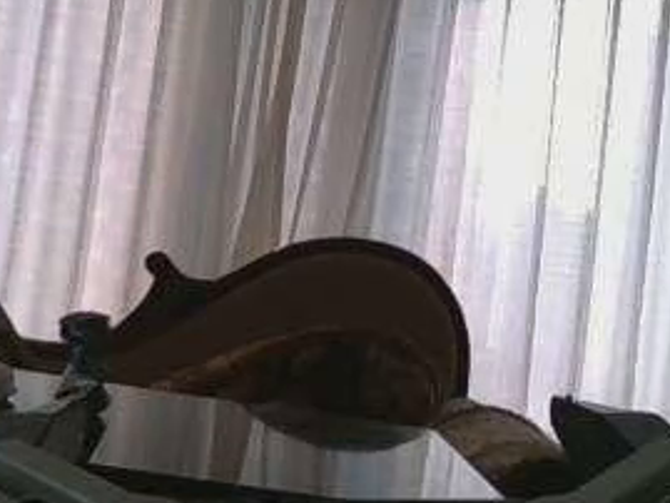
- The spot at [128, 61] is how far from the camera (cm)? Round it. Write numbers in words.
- three hundred three centimetres
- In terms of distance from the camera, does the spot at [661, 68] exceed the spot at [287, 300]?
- yes
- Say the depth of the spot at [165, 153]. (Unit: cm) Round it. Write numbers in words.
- three hundred four centimetres
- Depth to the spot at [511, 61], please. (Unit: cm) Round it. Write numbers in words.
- three hundred seventeen centimetres
